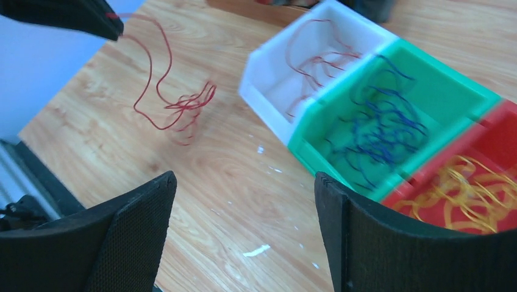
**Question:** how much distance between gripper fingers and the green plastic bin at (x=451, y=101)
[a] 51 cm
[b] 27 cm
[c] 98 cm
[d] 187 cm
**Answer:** b

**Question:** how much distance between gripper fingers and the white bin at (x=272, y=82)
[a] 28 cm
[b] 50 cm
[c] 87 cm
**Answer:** a

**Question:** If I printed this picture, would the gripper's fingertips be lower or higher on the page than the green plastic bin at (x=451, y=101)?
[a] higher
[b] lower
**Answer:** b

